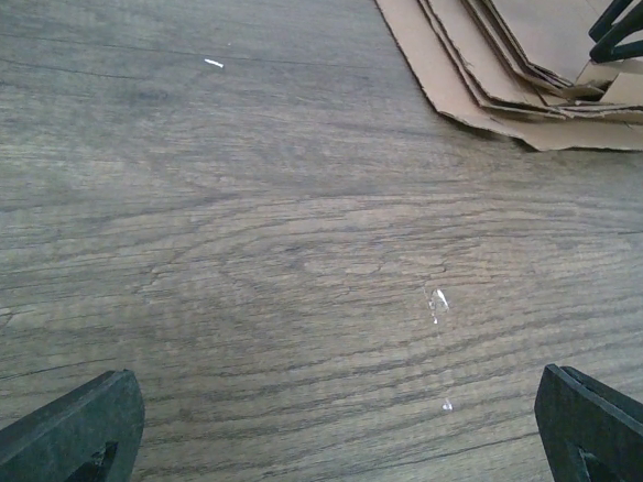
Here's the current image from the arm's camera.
Question: Which is further into the scene, the spot at x=567, y=422 or the spot at x=582, y=161?
Answer: spot at x=582, y=161

Question: Which is further into the scene, the spot at x=17, y=222 or the spot at x=568, y=88?
Answer: spot at x=568, y=88

Question: Which is further into the scene, the spot at x=74, y=448 or the spot at x=17, y=317?
Answer: spot at x=17, y=317

Question: Where along the depth axis is the spot at x=613, y=313, counting from the camera? Measure in cm. Leave out the unit.
Answer: 28.8

